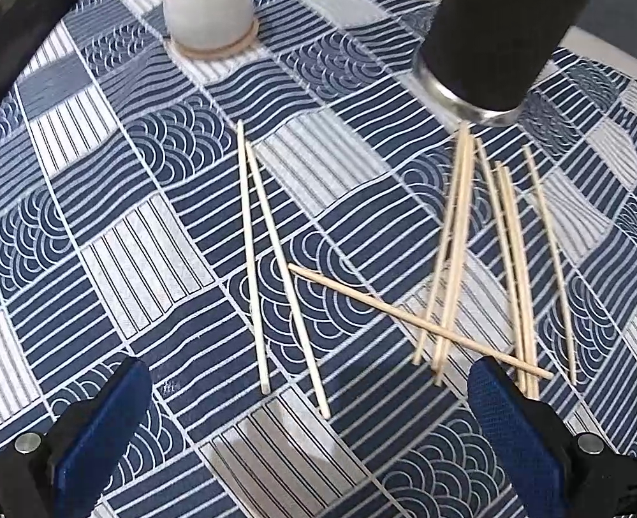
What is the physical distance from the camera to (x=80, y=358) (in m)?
0.209

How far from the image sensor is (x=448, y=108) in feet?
1.005

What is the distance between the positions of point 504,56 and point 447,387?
9.50 inches

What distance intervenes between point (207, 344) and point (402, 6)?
388 millimetres

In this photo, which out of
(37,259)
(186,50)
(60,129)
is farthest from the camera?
(186,50)

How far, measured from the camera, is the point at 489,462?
0.212m

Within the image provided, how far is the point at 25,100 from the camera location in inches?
10.73

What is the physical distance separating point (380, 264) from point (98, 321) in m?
0.185

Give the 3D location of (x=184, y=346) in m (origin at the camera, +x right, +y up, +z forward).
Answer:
(-0.079, -0.052, 0.219)

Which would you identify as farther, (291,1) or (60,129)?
(291,1)

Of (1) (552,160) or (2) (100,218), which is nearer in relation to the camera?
(2) (100,218)

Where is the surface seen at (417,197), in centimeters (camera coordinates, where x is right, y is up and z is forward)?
(7.1, 4.4, 27.2)

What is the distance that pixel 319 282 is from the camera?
9.44 inches

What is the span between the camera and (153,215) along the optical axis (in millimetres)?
245

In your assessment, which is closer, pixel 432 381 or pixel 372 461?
pixel 372 461

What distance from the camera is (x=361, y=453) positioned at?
8.21 inches

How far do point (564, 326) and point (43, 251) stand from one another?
0.382 meters

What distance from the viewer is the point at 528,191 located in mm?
286

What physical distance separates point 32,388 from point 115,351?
70mm

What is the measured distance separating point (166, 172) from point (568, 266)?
314mm

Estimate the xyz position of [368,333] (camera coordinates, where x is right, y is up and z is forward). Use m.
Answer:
(0.030, -0.045, 0.235)

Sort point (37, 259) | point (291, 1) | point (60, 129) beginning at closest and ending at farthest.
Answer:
point (37, 259), point (60, 129), point (291, 1)

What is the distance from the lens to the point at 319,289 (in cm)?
24.1
